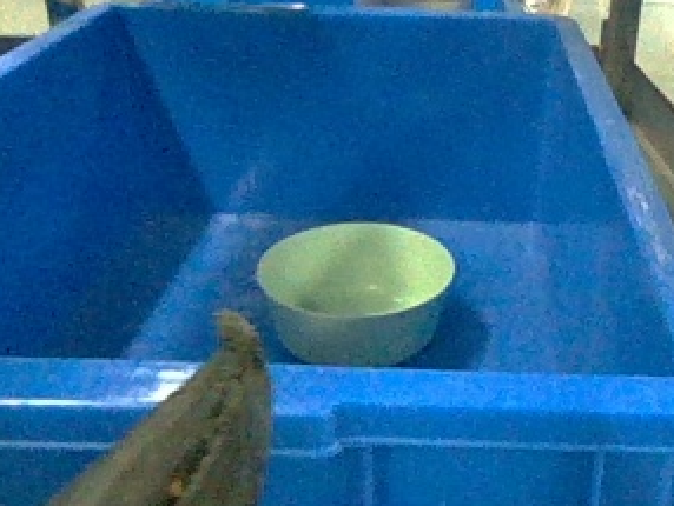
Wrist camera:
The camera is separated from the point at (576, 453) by 27 cm.
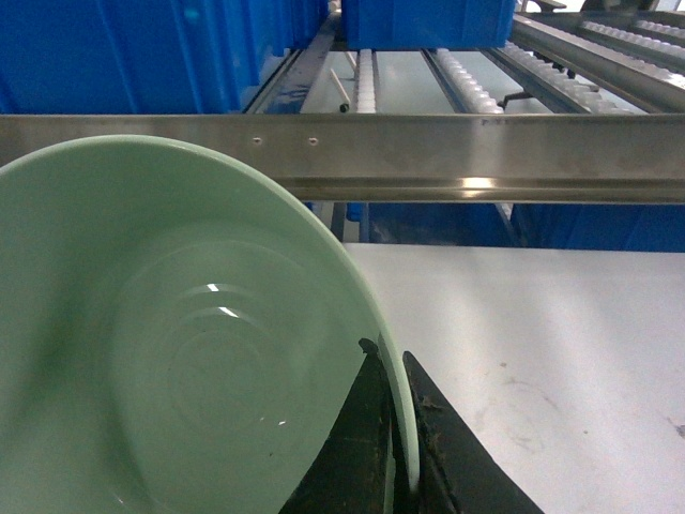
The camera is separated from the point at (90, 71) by 40 cm.
